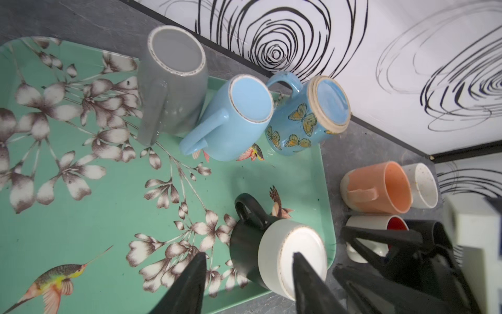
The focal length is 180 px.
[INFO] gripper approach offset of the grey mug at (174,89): 12.5 cm
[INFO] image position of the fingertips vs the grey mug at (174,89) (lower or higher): lower
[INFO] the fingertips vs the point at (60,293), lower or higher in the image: higher
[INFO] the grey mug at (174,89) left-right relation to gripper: left
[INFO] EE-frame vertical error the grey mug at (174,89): up: 6.7 cm
